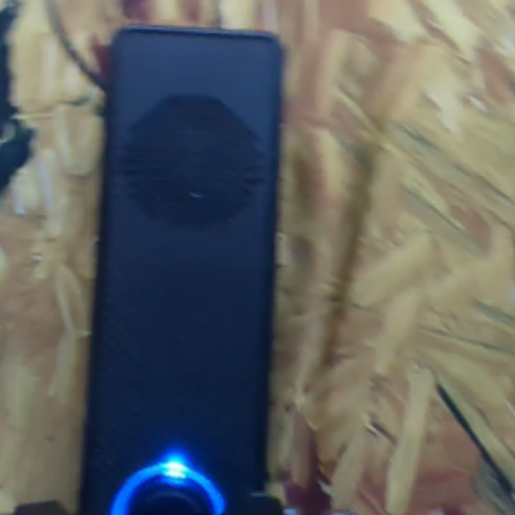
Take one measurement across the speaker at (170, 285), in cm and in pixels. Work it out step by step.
True size ~ 5.7 cm
Opposite edges: (95, 281), (273, 292)
Size in pixels = sqrt((273 - 95)**2 + (292 - 281)**2) = 178 px
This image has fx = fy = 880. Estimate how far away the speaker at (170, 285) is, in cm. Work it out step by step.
Depth = focal length * true size / size in pixels = 880 * 5.7 / 178 = 28.2 cm
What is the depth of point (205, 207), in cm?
28.0
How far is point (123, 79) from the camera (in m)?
0.282
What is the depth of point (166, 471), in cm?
27.1
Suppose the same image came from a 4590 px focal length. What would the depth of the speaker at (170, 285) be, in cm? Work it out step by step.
Depth = focal length * true size / size in pixels = 4590 * 5.7 / 178 = 147.0 cm
